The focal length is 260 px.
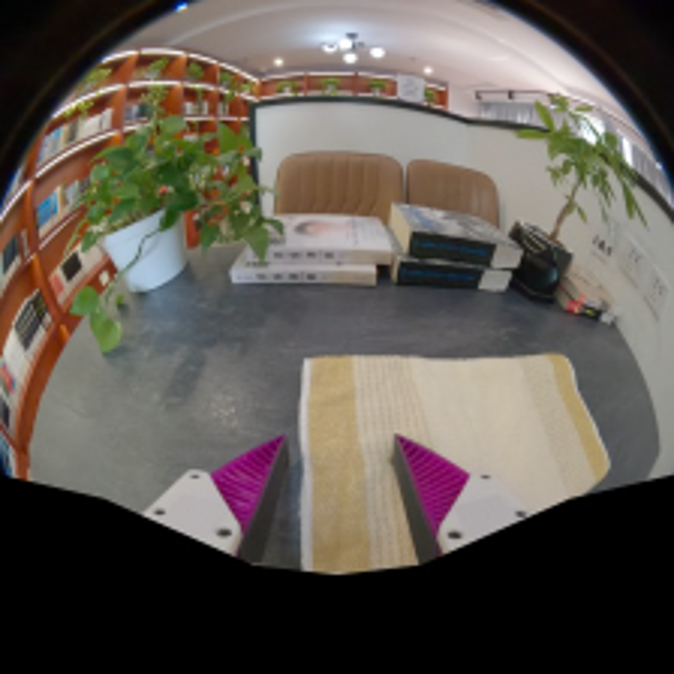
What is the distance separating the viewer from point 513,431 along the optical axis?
0.19 m

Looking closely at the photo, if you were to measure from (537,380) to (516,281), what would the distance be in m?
0.23

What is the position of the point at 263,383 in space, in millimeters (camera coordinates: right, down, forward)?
(-72, 46, 247)

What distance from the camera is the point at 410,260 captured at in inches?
13.63

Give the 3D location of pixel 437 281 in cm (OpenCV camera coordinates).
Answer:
(14.9, -8.2, 36.6)

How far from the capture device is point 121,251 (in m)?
0.29

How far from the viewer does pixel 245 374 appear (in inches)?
10.01

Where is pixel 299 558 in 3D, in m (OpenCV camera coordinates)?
(-0.027, 0.158, 0.134)

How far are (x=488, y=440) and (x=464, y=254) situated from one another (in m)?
0.27

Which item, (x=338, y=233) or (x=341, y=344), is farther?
(x=338, y=233)

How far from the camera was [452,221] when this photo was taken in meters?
0.37

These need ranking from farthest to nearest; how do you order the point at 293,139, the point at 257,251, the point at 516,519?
1. the point at 293,139
2. the point at 257,251
3. the point at 516,519

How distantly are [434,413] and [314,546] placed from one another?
144 mm

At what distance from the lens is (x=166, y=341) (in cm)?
28.3

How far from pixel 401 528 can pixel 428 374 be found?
0.14 metres

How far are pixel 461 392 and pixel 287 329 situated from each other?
20.1cm

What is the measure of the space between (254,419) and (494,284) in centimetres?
39.8

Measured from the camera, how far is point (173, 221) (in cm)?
31.0

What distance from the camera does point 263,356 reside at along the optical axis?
272 mm

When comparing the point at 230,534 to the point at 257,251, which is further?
the point at 257,251

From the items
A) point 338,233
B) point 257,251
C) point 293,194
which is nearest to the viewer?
point 257,251

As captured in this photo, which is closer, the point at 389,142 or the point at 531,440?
the point at 531,440

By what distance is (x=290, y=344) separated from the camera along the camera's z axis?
0.936 ft
